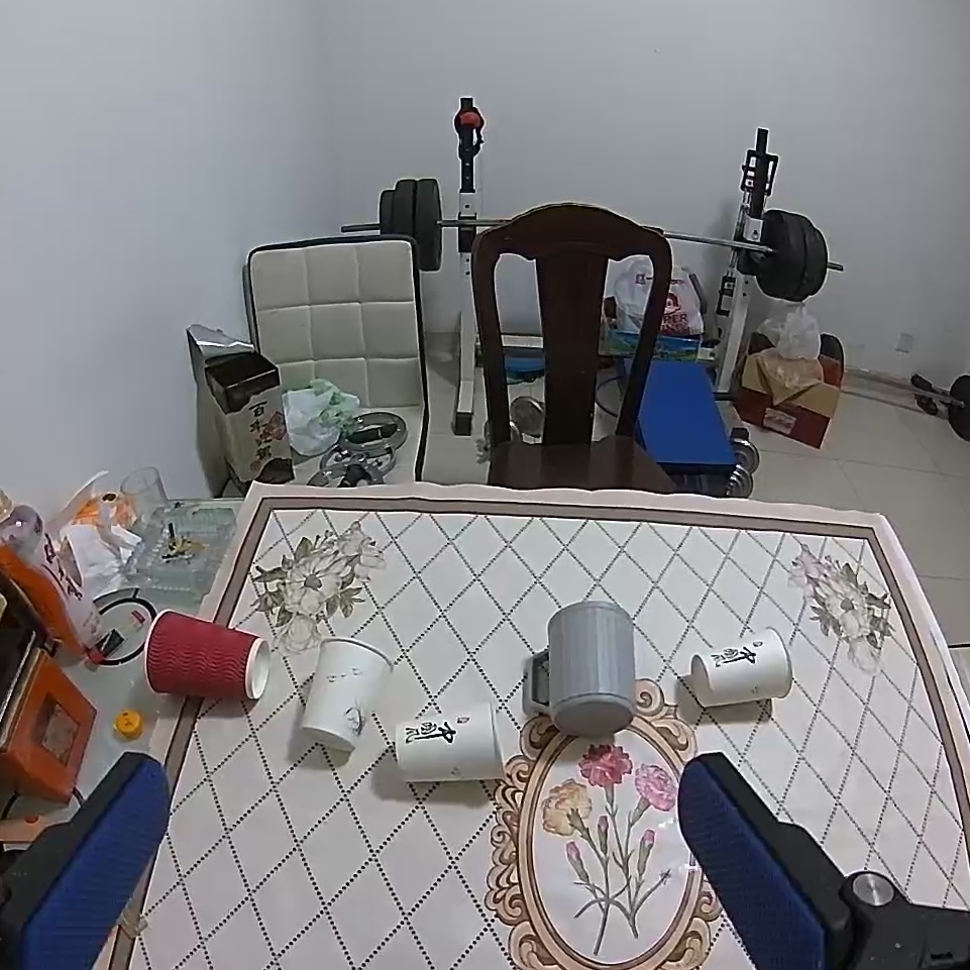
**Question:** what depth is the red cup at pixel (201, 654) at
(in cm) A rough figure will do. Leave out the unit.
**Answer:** 57

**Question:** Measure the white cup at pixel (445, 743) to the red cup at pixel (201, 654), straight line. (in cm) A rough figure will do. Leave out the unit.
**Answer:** 25

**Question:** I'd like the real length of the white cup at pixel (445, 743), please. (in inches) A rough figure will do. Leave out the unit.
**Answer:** 3

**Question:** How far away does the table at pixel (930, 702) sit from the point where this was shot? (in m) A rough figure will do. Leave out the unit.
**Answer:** 0.53

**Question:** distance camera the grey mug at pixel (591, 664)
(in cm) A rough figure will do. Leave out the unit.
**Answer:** 53

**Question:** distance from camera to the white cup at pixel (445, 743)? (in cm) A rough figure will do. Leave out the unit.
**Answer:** 51

